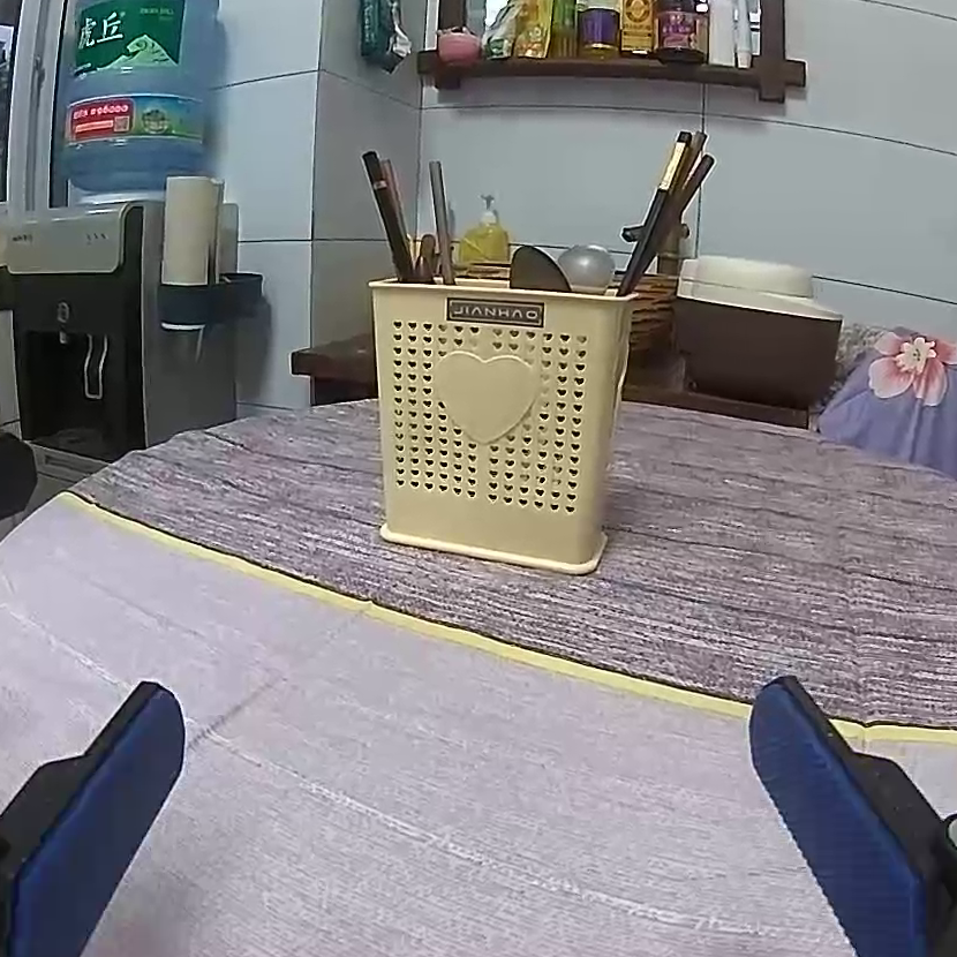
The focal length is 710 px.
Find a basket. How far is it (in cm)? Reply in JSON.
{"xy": [499, 386], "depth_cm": 37.5}
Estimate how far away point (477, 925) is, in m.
0.177
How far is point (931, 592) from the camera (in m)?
0.368
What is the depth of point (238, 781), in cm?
22.9
